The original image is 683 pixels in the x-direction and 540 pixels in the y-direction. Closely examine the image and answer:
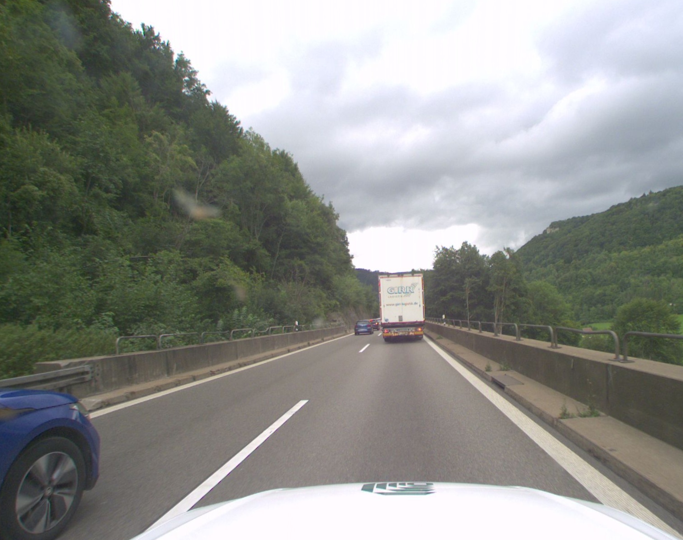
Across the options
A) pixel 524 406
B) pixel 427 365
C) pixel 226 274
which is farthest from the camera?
pixel 226 274

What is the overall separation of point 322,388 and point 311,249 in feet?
156

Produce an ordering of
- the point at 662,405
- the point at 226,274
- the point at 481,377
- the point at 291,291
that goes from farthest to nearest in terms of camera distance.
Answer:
the point at 291,291 > the point at 226,274 > the point at 481,377 > the point at 662,405

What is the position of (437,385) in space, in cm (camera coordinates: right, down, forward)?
(207, 246, 914)

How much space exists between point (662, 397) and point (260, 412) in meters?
5.71

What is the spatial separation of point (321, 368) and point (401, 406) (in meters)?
6.42

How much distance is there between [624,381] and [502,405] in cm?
235

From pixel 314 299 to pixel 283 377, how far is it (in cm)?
4180

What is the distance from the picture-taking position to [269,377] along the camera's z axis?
39.1 ft

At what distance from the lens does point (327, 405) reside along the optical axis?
764 cm

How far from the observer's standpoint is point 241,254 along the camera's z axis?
145 ft

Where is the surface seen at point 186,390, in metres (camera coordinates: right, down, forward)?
(-3.44, 2.68, 10.11)

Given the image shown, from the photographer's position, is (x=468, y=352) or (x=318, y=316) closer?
(x=468, y=352)

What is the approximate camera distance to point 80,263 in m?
18.8

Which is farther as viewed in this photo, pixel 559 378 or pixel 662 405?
pixel 559 378

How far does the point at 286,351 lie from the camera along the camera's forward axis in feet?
69.9

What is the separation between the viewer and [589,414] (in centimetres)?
530

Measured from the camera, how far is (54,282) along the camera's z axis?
13.9m

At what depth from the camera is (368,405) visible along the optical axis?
750 centimetres

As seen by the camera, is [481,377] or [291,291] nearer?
[481,377]

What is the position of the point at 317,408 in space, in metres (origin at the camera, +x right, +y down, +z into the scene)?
(-0.39, 2.32, 7.36)

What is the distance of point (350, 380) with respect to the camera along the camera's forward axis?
10629 millimetres

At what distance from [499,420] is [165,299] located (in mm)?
15262
